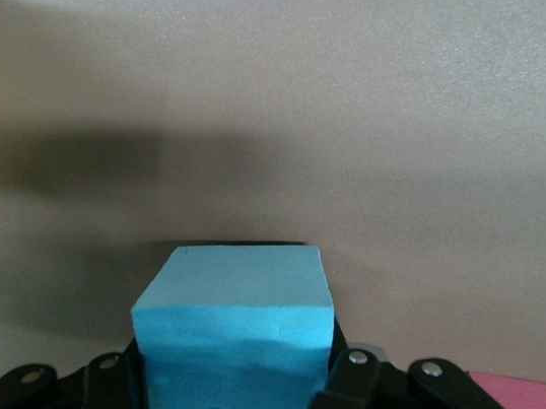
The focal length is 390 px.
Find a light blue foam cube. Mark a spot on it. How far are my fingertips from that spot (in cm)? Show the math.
Where the fingertips would meet: pixel (244, 318), depth ~ 16.4 cm
Light blue foam cube: pixel (232, 321), depth ~ 11.0 cm
Forward = object depth - fingertip depth = 11.0 - 16.4 = -5.4 cm
Right of the fingertips ~ 0.0 cm
Down from the fingertips ~ -1.9 cm
Distance = sqrt(forward**2 + right**2 + down**2) = sqrt((-5.4)**2 + 0.0**2 + (-1.9)**2) = 5.7 cm
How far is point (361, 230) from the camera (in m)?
0.175
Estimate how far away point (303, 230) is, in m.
0.177
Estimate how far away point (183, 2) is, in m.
0.164
